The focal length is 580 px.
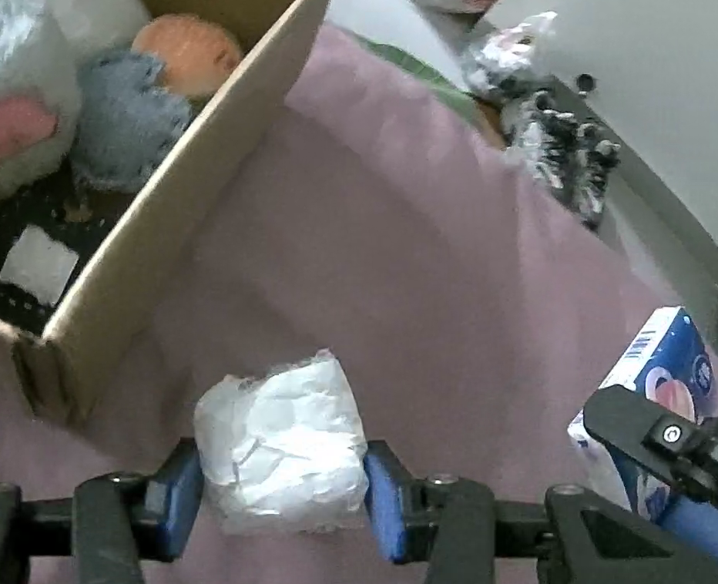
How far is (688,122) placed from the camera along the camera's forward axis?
3.514 feet

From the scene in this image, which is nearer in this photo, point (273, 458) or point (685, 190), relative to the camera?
point (273, 458)

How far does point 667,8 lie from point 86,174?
3.766 ft

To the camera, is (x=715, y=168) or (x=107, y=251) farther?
(x=715, y=168)

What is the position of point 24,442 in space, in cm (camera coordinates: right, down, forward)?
(-11.1, 5.0, 16.3)

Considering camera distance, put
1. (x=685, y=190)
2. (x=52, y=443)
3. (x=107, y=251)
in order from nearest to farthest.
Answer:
(x=107, y=251) → (x=52, y=443) → (x=685, y=190)

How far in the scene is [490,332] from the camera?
27.0 centimetres

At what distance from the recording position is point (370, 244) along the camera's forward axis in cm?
26.2

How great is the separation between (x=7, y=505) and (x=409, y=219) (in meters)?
0.227

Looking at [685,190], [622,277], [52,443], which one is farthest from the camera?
[685,190]

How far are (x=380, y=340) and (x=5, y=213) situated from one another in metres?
0.159

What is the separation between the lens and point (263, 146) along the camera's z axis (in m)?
0.258

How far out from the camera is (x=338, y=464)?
127 millimetres

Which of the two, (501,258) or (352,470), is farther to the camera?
(501,258)

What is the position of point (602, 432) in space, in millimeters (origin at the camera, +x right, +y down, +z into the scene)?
(64, 35, 137)

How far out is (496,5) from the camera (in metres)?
1.099

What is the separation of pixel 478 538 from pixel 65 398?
11.7 cm

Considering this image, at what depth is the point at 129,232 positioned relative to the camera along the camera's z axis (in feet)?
0.403

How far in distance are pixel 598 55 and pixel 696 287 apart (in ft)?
1.936

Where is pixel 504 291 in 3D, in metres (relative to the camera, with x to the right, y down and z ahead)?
(0.074, -0.001, 0.285)

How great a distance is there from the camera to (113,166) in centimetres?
19.5

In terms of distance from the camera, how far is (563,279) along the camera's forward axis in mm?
308

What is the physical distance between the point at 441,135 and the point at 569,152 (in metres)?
0.788
